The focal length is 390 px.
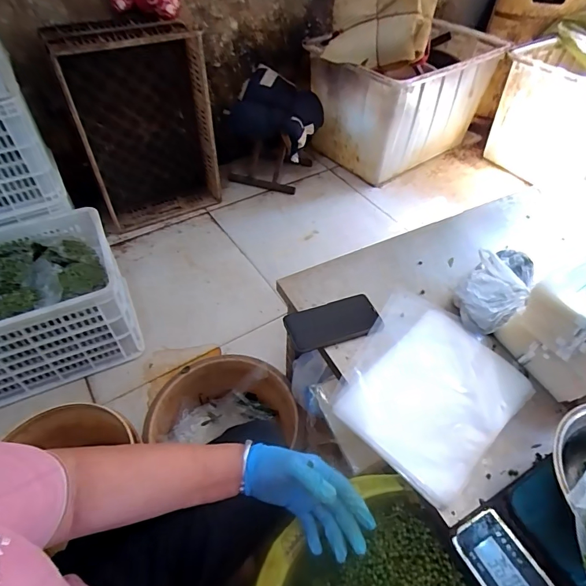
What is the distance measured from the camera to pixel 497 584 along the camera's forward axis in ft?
1.337

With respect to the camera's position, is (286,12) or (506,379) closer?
(506,379)

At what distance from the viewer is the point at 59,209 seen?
1093mm

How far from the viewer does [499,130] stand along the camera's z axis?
183.9 centimetres

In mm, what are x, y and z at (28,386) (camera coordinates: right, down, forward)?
(-664, 235, 986)

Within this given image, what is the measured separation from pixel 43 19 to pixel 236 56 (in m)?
0.619

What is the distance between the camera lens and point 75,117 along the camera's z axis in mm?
1088

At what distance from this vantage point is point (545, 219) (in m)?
0.874

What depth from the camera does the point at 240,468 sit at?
17.92 inches

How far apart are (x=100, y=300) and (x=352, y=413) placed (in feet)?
2.078

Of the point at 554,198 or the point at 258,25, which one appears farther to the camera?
the point at 258,25

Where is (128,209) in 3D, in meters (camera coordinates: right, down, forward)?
(-0.598, -0.304, 1.430)

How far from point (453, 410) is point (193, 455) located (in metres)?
0.355

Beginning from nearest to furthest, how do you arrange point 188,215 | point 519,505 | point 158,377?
point 519,505, point 158,377, point 188,215

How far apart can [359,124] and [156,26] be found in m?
0.829

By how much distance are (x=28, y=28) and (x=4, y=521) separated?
1.280m

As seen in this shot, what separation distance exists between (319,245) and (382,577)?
112.2cm

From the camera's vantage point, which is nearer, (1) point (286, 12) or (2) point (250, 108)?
(2) point (250, 108)

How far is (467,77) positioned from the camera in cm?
164.5

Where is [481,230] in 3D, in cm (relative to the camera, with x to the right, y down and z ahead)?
(40.2, -13.4, 83.8)

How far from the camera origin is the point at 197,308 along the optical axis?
1.219 metres

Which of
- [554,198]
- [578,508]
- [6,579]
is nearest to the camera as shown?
[6,579]

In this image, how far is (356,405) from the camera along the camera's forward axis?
554 mm
